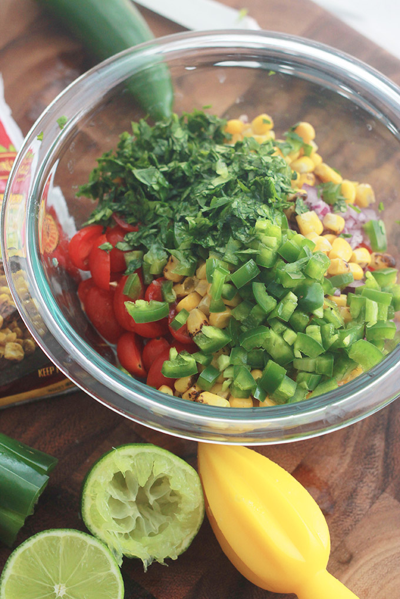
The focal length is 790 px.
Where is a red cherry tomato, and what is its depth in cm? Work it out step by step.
Pixel: (102, 313)
Edges: (92, 287), (115, 342)
Apparent size = √((115 − 92)² + (342 − 287)²) = 60 px
Real size ≈ 2.6 cm
Distance from the camera = focal length × real size / apparent size = 790 × 2.6 / 60 = 34.2 cm
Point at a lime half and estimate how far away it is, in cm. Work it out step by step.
Pixel: (143, 503)
Edges: (89, 472), (196, 533)
Apparent size = √((196 − 89)² + (533 − 472)²) = 123 px
Real size ≈ 4.9 cm
Distance from the camera = focal length × real size / apparent size = 790 × 4.9 / 123 = 31.5 cm
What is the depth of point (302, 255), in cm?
31.2
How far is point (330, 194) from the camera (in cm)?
35.5
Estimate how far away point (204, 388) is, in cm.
31.6
